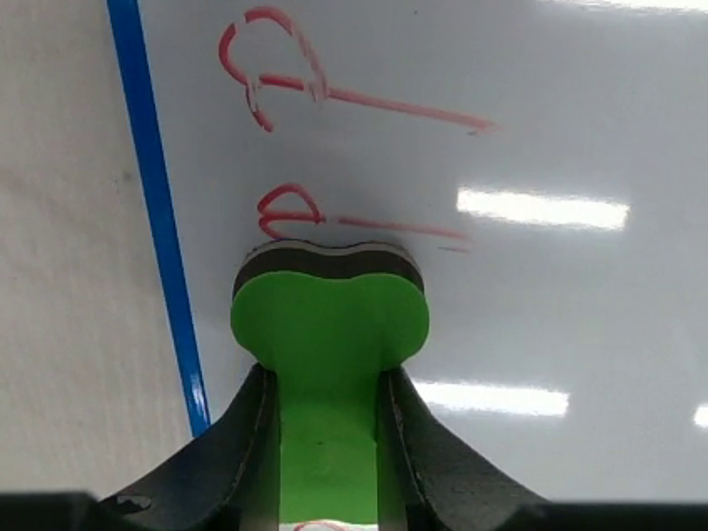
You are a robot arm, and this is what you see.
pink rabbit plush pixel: pink rabbit plush not visible
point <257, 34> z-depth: 12.8 cm
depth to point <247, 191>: 14.5 cm
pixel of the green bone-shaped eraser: <329, 328>
